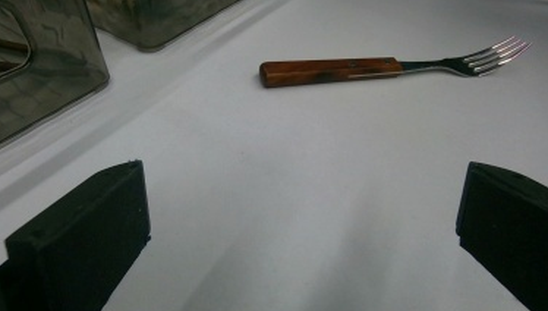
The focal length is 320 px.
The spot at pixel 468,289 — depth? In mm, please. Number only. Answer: 131
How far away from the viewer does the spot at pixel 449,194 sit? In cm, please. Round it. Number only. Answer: 16
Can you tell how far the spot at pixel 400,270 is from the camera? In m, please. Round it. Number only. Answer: 0.13
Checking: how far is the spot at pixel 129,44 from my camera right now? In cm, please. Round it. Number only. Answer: 22
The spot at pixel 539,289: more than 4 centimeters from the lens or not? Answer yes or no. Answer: Yes
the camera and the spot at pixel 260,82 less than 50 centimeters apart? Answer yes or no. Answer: Yes
